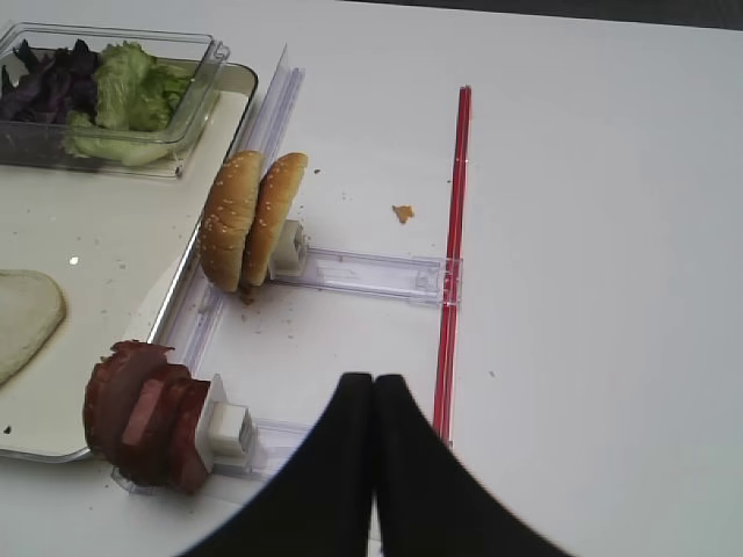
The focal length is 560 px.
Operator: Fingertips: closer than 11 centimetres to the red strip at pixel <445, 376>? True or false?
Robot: false
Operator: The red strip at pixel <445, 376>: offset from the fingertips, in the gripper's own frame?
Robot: right by 4.6 centimetres / down by 13.1 centimetres / forward by 20.0 centimetres
